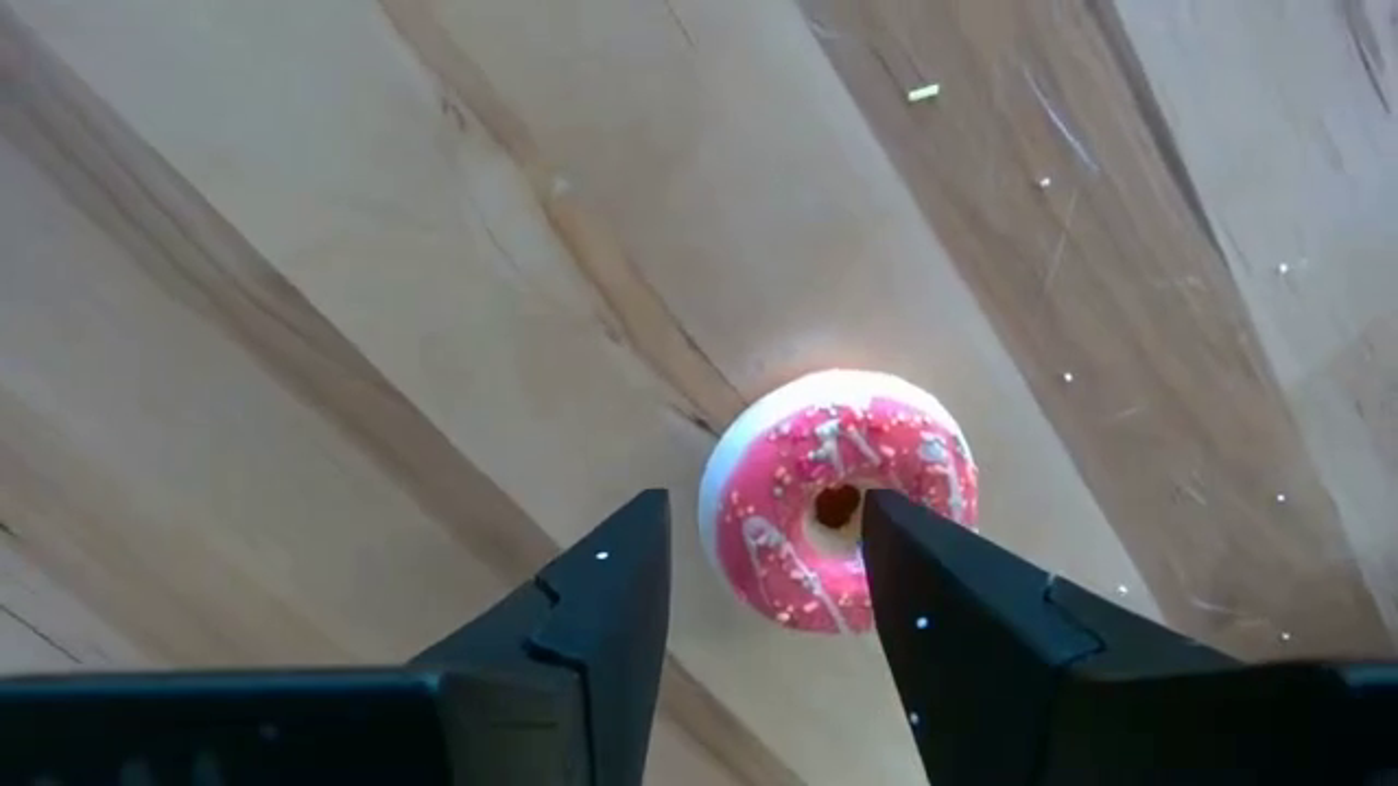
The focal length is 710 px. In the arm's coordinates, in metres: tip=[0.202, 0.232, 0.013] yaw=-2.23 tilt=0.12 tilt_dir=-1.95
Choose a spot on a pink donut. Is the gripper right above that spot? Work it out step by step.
Pink donut: pixel (842, 429)
Spot straight below the gripper: (771, 497)
Gap right in the image: about 0.010 m
Gap up in the image: about 0.012 m
Image right, in the arm's axes = (cos(yaw), sin(yaw)) = (cos(-2.23), sin(-2.23)) = (-0.612, -0.790)
Image up, in the arm's axes = (-sin(yaw), cos(yaw)) = (0.790, -0.612)
Move = gap right * image right + gap up * image up = 0.010 * (-0.612, -0.790) + 0.012 * (0.790, -0.612) = (0.003, -0.015) m
Goal = tip + move = (0.202, 0.232) + (0.003, -0.015) = (0.205, 0.217) m
Distance to move = sqrt(0.003^2 + (-0.015)^2) = 0.015 m
Lined up (within 0.02 m)? 0.015 < 0.02, so yes
